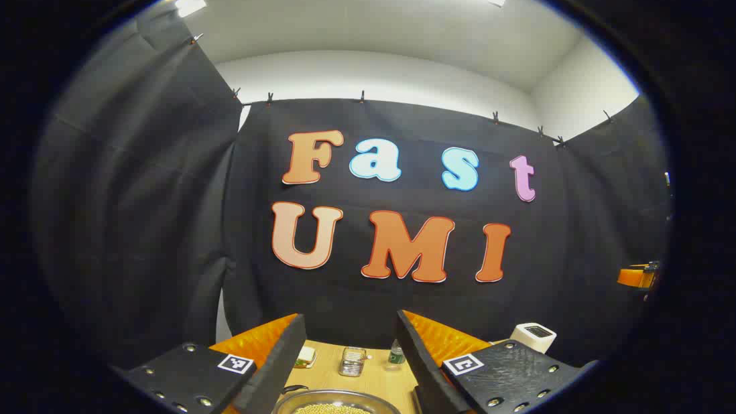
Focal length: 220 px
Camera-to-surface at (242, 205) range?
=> 86.9 centimetres
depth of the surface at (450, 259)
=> 79.3 centimetres
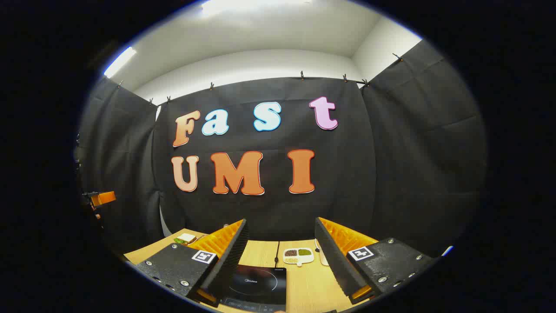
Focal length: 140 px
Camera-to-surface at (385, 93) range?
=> 65.7 centimetres
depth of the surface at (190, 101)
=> 87.5 centimetres
